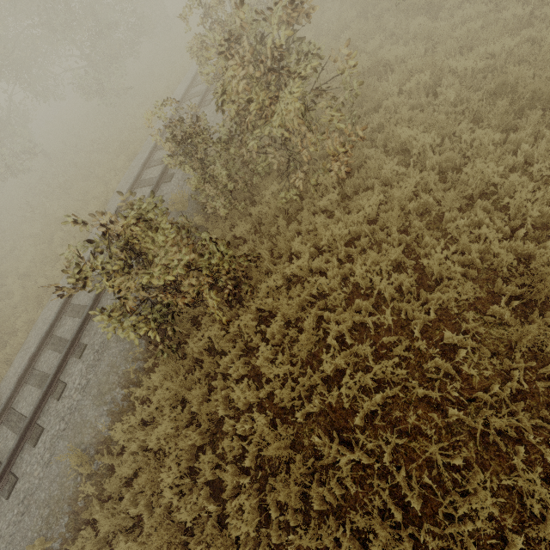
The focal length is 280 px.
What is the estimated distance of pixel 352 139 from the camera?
6.04 meters

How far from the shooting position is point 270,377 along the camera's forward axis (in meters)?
5.32

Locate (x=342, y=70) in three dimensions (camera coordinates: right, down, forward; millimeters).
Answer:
(1459, -4415, 5949)

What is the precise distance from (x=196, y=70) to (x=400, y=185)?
40.7 feet

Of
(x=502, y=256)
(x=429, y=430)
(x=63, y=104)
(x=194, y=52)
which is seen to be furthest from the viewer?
(x=63, y=104)

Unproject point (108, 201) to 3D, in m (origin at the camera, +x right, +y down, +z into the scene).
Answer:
(-7.17, -3.17, 11.86)

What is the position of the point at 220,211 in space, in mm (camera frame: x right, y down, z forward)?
(-1513, -1751, 7625)

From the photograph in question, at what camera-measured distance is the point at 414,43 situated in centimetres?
795

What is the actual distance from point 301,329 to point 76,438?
228 inches

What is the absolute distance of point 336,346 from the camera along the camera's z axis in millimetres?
5156

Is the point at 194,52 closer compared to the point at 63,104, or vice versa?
the point at 194,52

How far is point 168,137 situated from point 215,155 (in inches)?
45.4

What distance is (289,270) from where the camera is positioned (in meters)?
6.05

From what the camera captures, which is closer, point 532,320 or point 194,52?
point 532,320

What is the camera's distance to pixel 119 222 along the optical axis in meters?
5.18

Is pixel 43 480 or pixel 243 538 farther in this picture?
pixel 43 480

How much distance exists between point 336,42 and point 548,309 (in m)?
10.8

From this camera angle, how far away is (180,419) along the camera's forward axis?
19.1 ft

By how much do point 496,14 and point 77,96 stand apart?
31.4 metres

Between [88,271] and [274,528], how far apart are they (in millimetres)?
5112

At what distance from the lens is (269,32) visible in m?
5.61

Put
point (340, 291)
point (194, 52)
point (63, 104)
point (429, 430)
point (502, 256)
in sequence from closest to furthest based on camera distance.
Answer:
point (429, 430), point (502, 256), point (340, 291), point (194, 52), point (63, 104)

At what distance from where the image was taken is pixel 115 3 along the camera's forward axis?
16250 mm
